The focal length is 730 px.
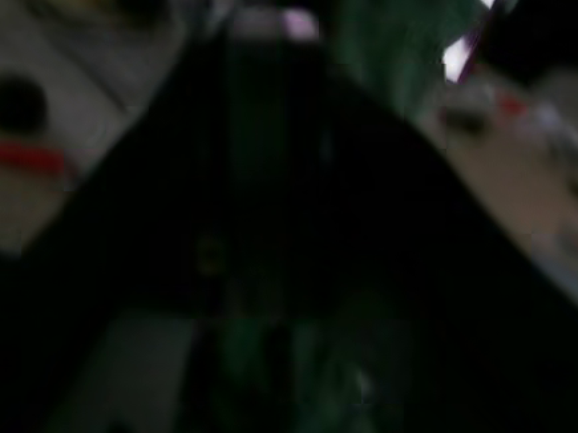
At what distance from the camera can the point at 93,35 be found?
101.8 cm

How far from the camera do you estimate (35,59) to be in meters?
0.895

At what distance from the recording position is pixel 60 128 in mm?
767

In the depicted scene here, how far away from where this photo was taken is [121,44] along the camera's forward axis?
1.020 m

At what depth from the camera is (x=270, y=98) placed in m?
0.093

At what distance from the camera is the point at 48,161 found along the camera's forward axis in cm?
71.0

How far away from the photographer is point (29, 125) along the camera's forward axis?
75.2 cm

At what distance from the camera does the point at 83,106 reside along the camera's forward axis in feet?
2.708

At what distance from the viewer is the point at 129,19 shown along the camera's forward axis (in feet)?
3.673
